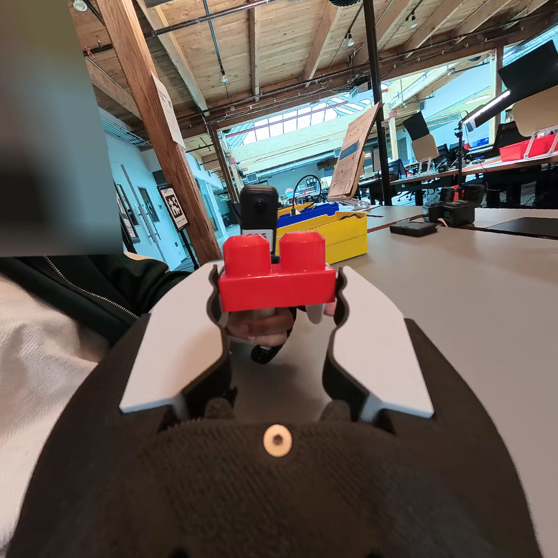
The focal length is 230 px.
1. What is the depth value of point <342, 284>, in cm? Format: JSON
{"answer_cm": 12.0}
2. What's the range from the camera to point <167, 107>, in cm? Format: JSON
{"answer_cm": 168.1}
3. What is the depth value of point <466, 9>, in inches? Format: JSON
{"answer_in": 174.1}
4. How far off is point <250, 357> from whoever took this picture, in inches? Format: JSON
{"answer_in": 12.8}
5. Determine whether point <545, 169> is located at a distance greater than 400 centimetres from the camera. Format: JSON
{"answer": false}
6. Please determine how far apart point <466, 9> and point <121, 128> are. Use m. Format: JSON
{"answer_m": 6.869}
